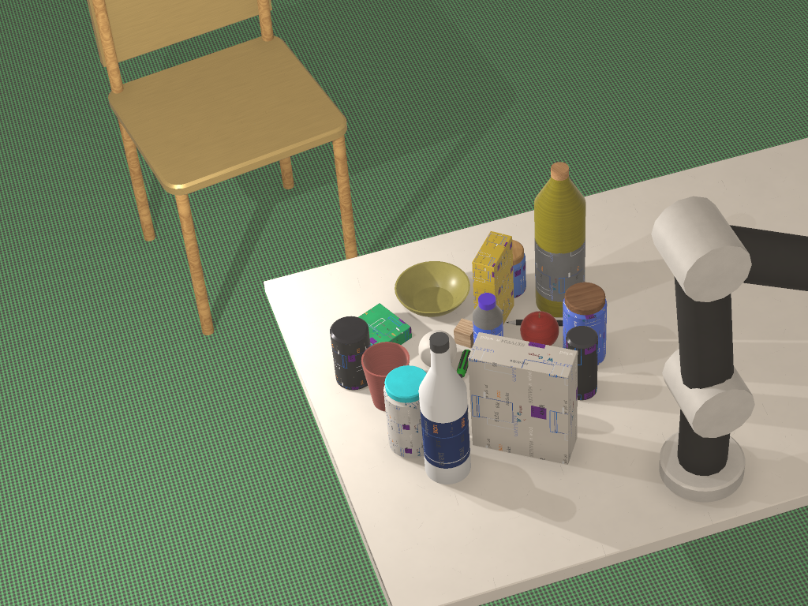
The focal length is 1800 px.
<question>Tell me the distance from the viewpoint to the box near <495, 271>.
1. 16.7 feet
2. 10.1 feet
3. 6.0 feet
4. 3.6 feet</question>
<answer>2</answer>
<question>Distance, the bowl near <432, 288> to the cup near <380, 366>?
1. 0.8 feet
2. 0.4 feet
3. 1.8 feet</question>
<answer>1</answer>
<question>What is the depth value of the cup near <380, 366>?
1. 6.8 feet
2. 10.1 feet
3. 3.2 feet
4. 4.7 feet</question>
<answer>2</answer>
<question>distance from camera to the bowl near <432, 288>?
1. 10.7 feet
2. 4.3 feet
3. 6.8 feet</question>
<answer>1</answer>
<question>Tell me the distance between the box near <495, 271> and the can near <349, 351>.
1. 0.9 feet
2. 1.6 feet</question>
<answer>1</answer>
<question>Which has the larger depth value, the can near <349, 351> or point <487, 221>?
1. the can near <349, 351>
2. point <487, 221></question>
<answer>2</answer>
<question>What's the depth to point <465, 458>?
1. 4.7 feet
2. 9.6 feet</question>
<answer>2</answer>
